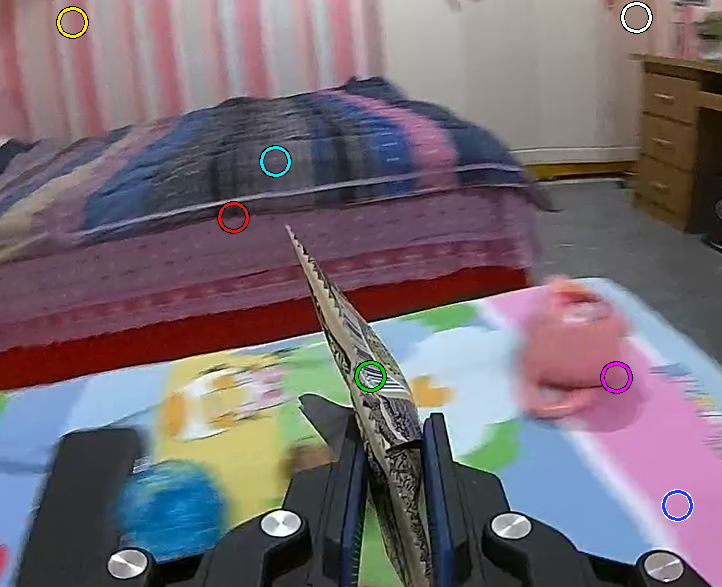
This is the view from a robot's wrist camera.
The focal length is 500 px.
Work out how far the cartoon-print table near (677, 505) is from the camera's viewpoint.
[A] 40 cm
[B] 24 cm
B
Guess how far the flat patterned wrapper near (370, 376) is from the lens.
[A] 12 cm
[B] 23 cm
A
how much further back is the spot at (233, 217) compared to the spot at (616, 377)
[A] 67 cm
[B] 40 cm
A
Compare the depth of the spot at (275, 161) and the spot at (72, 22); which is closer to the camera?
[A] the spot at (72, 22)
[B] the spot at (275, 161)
B
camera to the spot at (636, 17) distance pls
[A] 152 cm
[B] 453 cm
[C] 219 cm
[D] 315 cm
C
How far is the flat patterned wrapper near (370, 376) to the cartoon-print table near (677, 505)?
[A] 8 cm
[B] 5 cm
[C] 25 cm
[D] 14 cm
C
